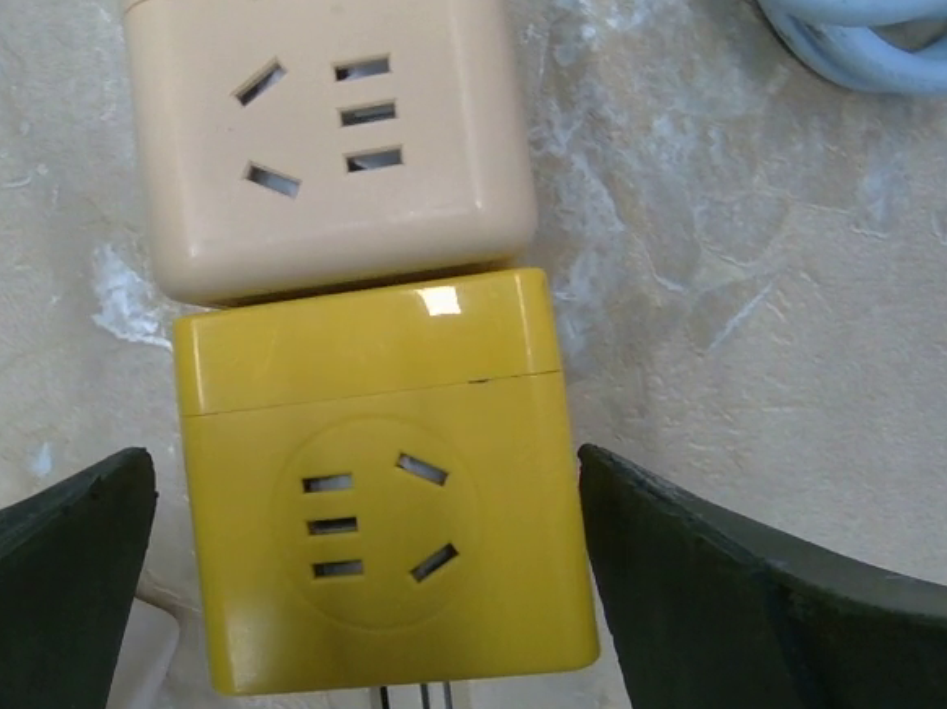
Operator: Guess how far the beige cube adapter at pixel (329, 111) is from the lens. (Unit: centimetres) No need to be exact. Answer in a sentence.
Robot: The beige cube adapter at pixel (329, 111) has a depth from the camera of 10 centimetres.
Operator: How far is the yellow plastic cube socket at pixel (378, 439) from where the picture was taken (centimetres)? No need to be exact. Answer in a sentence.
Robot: The yellow plastic cube socket at pixel (378, 439) sits 10 centimetres from the camera.
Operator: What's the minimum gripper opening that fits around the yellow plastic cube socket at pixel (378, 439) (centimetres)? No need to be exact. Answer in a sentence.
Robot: The physical width of the yellow plastic cube socket at pixel (378, 439) comes out to 6 centimetres.
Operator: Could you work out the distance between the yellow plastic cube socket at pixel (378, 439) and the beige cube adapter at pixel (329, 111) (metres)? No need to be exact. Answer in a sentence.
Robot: Between the yellow plastic cube socket at pixel (378, 439) and the beige cube adapter at pixel (329, 111), the distance is 0.05 metres.
